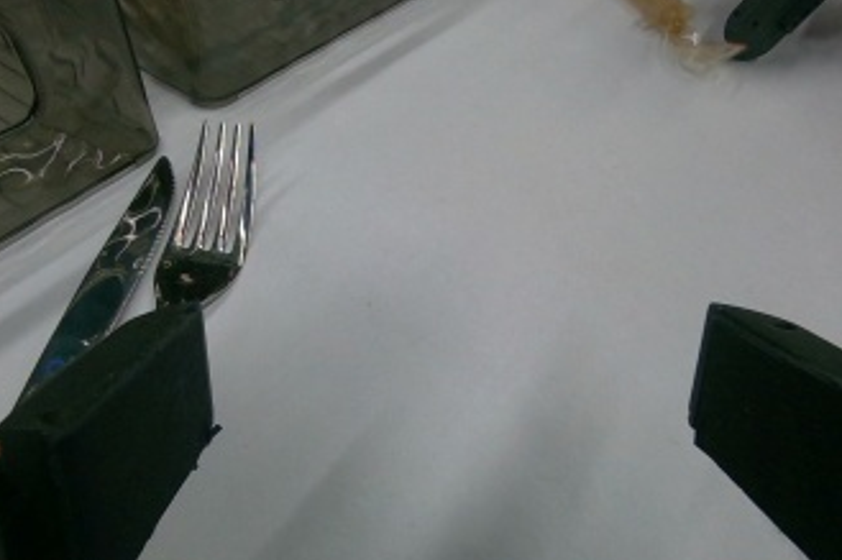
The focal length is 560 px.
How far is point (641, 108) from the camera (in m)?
0.240
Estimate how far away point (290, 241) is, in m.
0.175
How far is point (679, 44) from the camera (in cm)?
27.8
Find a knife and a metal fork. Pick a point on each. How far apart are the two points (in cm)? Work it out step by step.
Knife: at (101, 297), depth ≈ 15.2 cm
Metal fork: at (203, 256), depth ≈ 16.6 cm
Difference in the image plane ≈ 2.6 cm
Depth difference = 16.6 − 15.2 = 1.4 cm
Total distance = √(difference in the image plane² + depth difference²) = √(2.6² + 1.4²) = 3.0 cm
